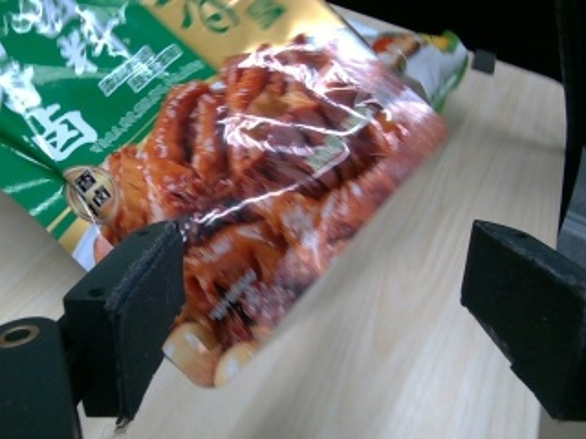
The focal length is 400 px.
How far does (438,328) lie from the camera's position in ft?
0.618

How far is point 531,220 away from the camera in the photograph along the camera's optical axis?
24.8cm

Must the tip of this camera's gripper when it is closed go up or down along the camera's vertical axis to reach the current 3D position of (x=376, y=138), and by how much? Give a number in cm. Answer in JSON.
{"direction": "up", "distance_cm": 4.3}

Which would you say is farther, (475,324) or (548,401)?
(475,324)

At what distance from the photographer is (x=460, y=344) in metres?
0.184

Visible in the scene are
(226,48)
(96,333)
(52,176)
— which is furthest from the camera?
(226,48)

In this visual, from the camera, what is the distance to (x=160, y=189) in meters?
0.162

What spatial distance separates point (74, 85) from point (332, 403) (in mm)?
169

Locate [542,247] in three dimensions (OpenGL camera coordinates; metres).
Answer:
(0.052, -0.006, -0.082)

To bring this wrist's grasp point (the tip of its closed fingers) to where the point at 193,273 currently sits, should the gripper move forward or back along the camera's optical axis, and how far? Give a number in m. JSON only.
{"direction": "forward", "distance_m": 0.049}

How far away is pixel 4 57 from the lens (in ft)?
0.531

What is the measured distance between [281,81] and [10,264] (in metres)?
0.150

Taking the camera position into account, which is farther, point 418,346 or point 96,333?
point 418,346

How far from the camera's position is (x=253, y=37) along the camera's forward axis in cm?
18.1

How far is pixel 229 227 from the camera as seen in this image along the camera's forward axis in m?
0.163

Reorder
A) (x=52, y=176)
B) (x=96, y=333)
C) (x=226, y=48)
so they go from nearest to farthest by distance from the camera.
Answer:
(x=96, y=333) < (x=52, y=176) < (x=226, y=48)

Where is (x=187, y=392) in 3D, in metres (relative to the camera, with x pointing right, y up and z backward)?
(-0.041, -0.068, -0.155)

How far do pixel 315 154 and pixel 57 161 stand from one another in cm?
10.5

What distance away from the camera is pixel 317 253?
0.167 meters

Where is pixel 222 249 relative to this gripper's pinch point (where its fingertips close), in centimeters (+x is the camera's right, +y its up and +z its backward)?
(-3.7, -0.5, -4.9)

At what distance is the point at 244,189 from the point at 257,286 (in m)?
0.041

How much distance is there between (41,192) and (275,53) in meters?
0.115

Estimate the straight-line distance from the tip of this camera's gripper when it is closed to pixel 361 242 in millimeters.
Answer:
108

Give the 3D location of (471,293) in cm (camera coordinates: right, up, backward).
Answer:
(4.3, -1.8, -9.7)

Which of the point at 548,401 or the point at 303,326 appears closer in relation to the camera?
the point at 548,401

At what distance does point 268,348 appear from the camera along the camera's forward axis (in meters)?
0.171

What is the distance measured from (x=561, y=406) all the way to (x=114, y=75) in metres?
0.184
